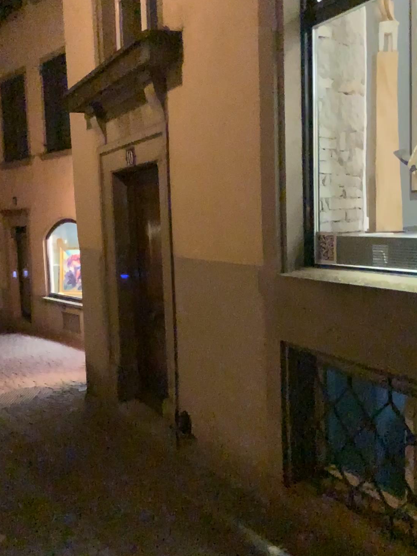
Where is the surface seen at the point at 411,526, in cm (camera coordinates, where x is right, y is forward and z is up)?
(94, 289, -116)

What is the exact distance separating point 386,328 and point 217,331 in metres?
1.61

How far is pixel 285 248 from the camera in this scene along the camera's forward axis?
3.38m

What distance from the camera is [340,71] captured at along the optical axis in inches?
142

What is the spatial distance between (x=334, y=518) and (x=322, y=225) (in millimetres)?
1648

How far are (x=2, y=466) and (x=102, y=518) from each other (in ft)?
4.16

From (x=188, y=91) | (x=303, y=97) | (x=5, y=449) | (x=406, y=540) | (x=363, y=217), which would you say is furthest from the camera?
(x=5, y=449)

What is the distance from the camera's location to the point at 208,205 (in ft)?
13.4

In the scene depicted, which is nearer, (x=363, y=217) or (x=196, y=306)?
(x=363, y=217)

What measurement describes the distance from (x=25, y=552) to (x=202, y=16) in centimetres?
334

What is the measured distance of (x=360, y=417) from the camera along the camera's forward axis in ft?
10.3

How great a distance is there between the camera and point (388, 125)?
11.3ft

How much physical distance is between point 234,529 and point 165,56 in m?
3.06

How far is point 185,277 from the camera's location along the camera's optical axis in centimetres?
452

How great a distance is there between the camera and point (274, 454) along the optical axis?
141 inches

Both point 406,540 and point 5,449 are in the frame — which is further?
point 5,449

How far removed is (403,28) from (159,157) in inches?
78.8

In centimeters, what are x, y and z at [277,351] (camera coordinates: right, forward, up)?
(39, 346, -42)

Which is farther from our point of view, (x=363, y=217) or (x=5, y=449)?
(x=5, y=449)

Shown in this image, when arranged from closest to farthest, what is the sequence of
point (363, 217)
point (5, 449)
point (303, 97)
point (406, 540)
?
point (406, 540) → point (303, 97) → point (363, 217) → point (5, 449)

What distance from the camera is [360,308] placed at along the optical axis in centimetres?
284

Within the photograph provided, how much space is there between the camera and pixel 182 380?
187 inches

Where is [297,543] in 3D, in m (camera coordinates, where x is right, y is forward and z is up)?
(0.45, 3.11, -1.34)
